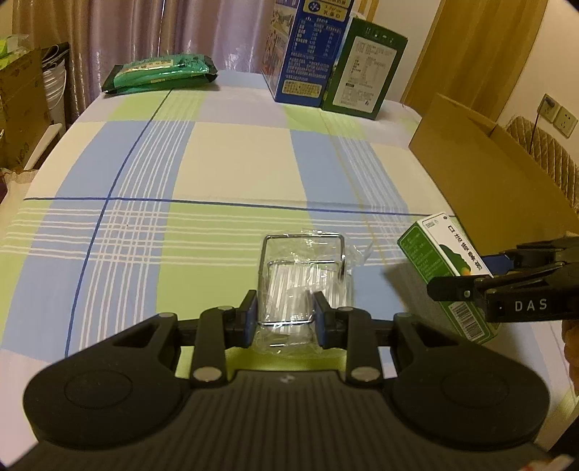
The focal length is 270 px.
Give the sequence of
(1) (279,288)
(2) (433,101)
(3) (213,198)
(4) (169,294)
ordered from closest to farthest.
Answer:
(1) (279,288), (4) (169,294), (3) (213,198), (2) (433,101)

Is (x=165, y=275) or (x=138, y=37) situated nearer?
(x=165, y=275)

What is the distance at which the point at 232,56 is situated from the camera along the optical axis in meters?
1.02

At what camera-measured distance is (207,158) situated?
1.082ft

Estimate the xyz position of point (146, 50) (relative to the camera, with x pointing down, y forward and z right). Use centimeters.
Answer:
(-86.4, 93.1, -69.7)

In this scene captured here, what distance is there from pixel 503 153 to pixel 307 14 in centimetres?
37.8

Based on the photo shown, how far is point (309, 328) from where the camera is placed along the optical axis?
0.472 ft

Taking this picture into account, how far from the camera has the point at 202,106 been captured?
42.2 centimetres

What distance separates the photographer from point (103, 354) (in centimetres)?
5.5

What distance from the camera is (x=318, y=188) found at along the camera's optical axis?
0.34 meters

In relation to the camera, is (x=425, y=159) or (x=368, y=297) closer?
(x=368, y=297)

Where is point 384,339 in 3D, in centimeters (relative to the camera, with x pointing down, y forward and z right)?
(4.2, 8.9, 3.6)

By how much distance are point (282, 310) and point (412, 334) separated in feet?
0.29

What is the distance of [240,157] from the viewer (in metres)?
0.35

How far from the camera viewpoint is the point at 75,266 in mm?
188

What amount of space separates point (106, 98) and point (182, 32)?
81.7cm

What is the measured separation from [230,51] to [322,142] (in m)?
0.94
